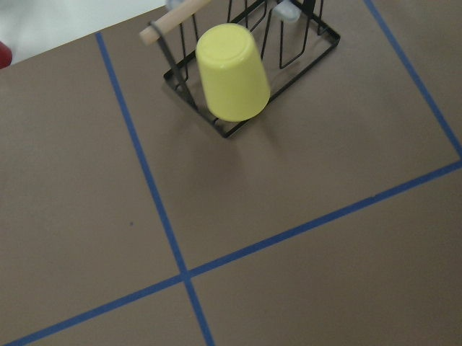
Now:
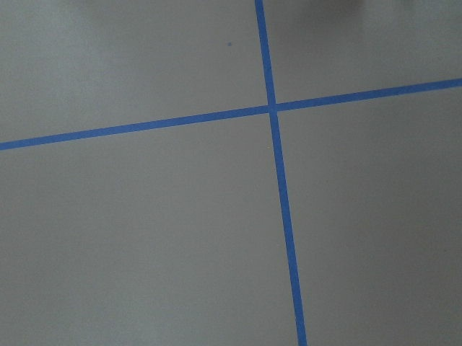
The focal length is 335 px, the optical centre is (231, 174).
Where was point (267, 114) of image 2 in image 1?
[182, 283]
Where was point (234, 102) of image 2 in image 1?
[148, 279]
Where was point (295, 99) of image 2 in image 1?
[204, 262]
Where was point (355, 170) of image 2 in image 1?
[275, 317]
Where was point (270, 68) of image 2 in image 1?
[174, 237]
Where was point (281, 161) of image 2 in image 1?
[205, 326]
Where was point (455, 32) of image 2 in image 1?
[325, 167]
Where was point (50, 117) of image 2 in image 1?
out of view
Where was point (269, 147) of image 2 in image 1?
[191, 315]
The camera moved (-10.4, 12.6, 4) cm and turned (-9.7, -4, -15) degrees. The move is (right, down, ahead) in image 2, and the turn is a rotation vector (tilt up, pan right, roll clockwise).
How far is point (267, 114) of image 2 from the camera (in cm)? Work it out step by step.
Same point in image 1: (182, 283)
Lens distortion: small
Corrected for the turn = (182, 283) rotated by (9.7, 4, 15) degrees = (189, 210)
Parallax in y = 210 - 114 = 96 px
Pixels from centre = 210 - 174 = 36 px
Depth = (focal length * move down - pixels from centre * move ahead) / parallax = (335 * 12.6 - 36 * 4) / 96 = (4221 - 144) / 96 = 4077 / 96 = 42.5 cm
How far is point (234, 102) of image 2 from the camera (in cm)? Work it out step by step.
Same point in image 1: (148, 279)
Lens distortion: small
Corrected for the turn = (148, 279) rotated by (9.7, 4, 15) degrees = (159, 198)
Parallax in y = 198 - 102 = 96 px
Pixels from centre = 198 - 174 = 24 px
Depth = (focal length * move down - pixels from centre * move ahead) / parallax = (335 * 12.6 - 24 * 4) / 96 = (4221 - 96) / 96 = 4125 / 96 = 43.0 cm
